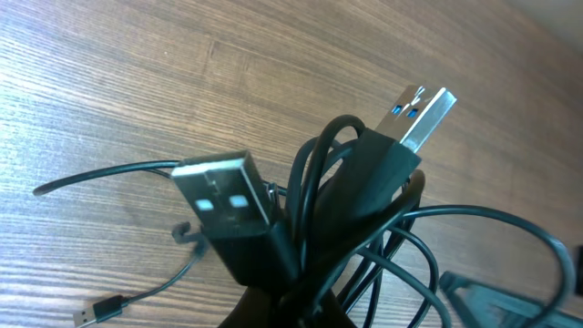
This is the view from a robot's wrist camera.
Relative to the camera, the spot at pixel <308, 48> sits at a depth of 13 in.
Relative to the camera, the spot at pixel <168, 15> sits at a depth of 11 in.
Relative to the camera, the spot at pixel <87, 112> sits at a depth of 9 in.
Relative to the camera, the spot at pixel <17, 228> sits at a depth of 8 in.
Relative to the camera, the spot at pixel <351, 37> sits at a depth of 14 in.
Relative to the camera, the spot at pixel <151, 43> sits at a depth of 10 in.
